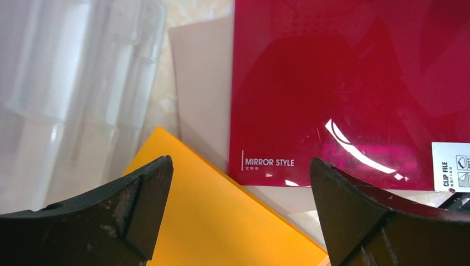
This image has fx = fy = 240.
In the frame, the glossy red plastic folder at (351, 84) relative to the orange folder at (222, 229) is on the right.
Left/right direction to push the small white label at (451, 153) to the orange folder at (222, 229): left.
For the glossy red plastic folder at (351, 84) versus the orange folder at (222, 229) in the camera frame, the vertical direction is up.
